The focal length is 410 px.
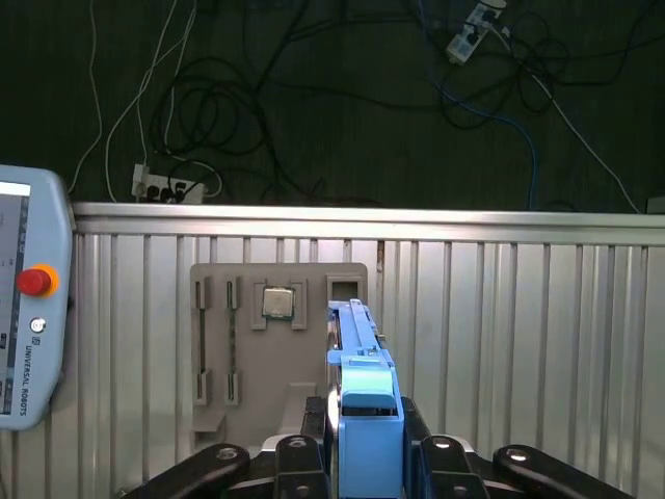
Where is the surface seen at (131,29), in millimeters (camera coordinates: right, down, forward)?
(-657, -737, 1328)

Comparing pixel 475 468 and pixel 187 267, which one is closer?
pixel 475 468

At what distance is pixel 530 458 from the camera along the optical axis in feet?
0.338

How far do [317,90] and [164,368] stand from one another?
3.510 ft

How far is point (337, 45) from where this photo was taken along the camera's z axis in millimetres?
1312

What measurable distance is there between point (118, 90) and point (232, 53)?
1.287 ft

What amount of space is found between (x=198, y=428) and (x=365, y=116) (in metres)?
1.106

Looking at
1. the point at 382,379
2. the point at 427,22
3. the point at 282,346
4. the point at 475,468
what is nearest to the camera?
the point at 475,468

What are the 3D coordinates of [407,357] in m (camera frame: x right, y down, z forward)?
(0.091, 0.123, 0.495)

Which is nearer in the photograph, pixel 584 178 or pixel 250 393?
pixel 250 393

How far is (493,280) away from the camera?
1.620ft

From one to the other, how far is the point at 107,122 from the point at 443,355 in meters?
1.331

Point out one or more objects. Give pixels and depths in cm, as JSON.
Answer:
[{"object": "disk", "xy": [364, 385], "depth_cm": 13.4}, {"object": "ribbed metal table", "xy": [520, 312], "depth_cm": 49.5}, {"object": "grey fixture plate", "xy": [214, 312], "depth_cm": 48.4}, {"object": "teach pendant", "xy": [26, 312], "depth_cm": 45.7}, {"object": "chip", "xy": [275, 301], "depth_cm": 47.3}]

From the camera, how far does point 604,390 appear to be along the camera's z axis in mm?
498

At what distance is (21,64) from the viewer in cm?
133.5

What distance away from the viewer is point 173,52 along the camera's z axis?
1.325 m

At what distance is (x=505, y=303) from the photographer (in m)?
0.494

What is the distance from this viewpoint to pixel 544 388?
497 millimetres
